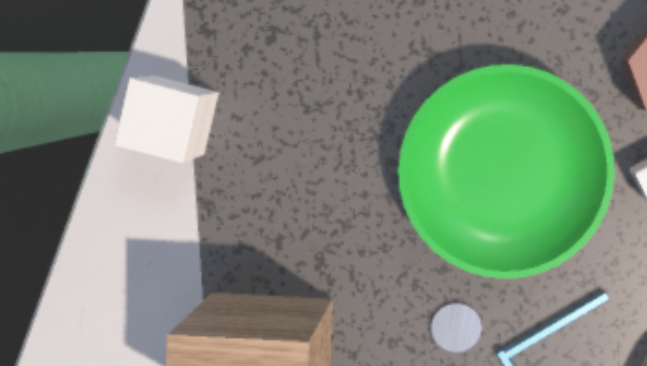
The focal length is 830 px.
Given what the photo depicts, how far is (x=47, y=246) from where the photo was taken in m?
1.199

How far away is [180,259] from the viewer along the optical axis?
386 mm

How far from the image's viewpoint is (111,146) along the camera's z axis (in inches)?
15.07

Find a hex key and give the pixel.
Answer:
[542, 333]

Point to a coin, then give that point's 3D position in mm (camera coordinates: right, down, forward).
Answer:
(455,328), at (59, 64, 366)

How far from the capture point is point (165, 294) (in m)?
0.389

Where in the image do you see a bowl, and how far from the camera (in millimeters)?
(507, 170), 349 millimeters
